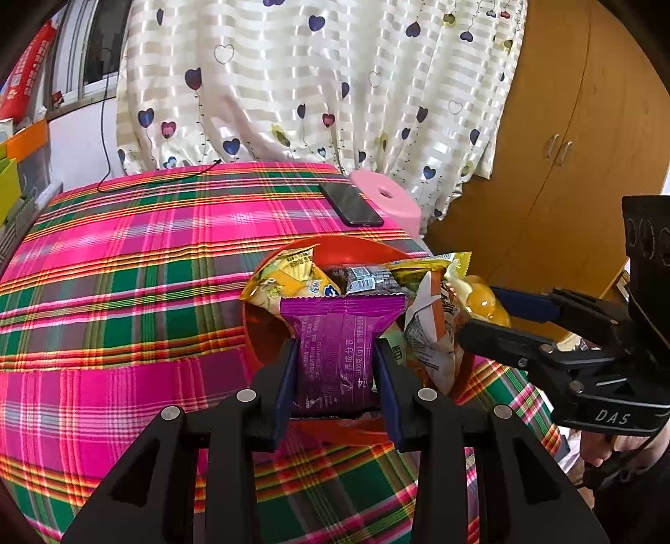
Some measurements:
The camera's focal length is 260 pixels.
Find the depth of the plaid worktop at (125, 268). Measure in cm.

Roughly 24.6 cm

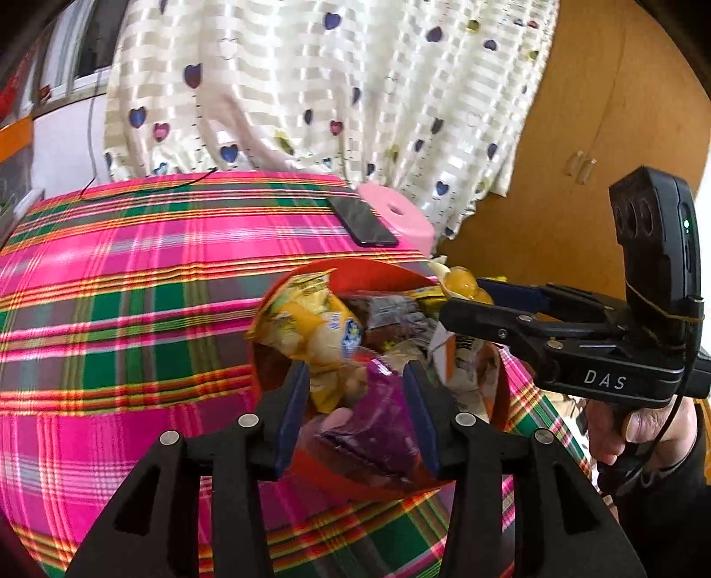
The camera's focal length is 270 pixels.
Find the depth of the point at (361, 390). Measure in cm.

Roughly 17.7 cm

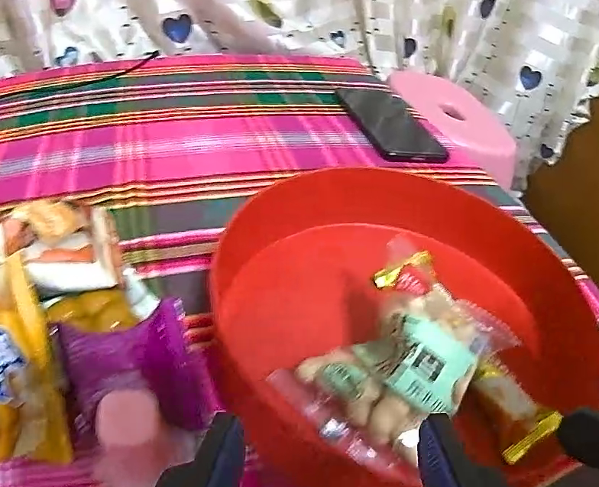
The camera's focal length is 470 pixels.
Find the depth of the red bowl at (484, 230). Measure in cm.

Roughly 31.0 cm

